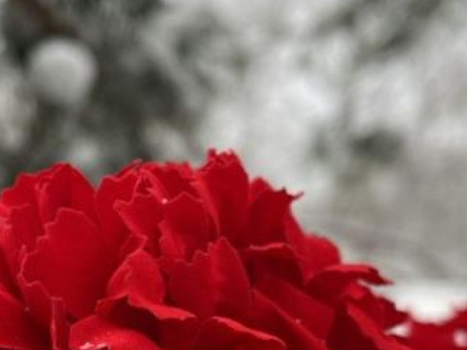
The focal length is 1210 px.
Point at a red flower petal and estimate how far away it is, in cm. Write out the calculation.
Position in the image: (71, 262)
Opposite edges: (64, 208), (77, 317)
Span in the image = √((77 − 64)² + (317 − 208)²) = 110 px
True span ≈ 1.6 cm
Depth = focal length × true span ÷ span in the image = 1210 × 1.6 ÷ 110 = 17.6 cm
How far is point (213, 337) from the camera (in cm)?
17.8
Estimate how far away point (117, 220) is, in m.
0.186
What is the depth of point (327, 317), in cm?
18.7
